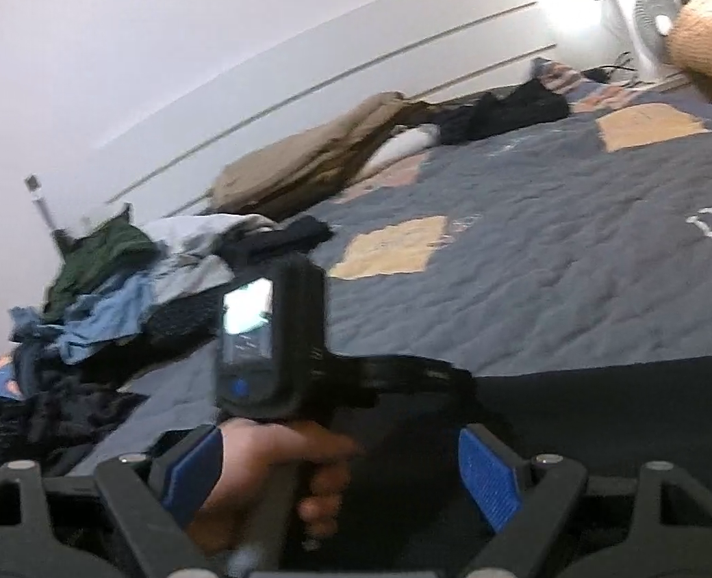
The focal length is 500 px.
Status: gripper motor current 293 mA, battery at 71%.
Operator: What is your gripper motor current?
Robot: My gripper motor current is 293 mA.
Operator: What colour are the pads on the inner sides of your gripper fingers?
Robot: Blue.
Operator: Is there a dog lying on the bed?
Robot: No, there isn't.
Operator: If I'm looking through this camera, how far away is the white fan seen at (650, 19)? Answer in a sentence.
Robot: Measured from the camera, the white fan seen at (650, 19) is 1.266 metres away.
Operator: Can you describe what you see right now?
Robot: I see a tilted view of a bed with a grey patchwork quilt and piles of clothes on it, while a hand in front holds a black device with a lit screen, and my gripper fingers show at the bottom.
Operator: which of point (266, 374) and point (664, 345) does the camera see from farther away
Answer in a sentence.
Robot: Of point (266, 374) and point (664, 345), the more remote from the camera is point (664, 345).
